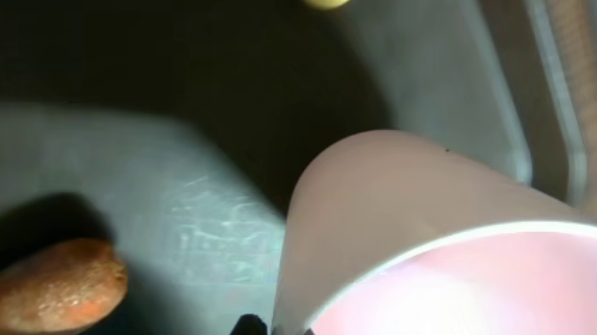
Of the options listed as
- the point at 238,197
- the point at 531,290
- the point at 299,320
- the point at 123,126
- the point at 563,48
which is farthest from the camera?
the point at 563,48

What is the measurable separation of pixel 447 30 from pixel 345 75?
38mm

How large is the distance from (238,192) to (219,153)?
0.051ft

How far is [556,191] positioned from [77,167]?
0.594 ft

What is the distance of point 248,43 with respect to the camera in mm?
137

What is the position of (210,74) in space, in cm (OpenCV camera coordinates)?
(-2.7, -2.8, 13.6)

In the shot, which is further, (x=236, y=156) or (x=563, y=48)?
(x=563, y=48)

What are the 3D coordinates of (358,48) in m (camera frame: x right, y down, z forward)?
(0.019, -0.038, 0.150)

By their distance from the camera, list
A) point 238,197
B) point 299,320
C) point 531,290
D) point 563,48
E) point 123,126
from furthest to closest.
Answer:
1. point 563,48
2. point 238,197
3. point 123,126
4. point 531,290
5. point 299,320

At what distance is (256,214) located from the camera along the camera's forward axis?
0.519 ft

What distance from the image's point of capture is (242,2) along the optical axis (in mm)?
132

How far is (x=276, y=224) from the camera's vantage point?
0.162m

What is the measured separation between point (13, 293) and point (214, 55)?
3.41 inches

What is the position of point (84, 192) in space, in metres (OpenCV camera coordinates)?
(-0.066, 0.008, 0.136)

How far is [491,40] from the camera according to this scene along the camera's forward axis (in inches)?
6.45

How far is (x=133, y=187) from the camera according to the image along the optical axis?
5.52 inches

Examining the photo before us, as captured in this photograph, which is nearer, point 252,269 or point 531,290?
point 531,290

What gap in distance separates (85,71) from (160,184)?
0.040m

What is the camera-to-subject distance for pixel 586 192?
0.700 ft

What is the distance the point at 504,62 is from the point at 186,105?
11.2cm

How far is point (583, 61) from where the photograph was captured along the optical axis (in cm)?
18.5

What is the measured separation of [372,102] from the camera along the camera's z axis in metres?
0.158

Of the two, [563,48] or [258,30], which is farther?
[563,48]
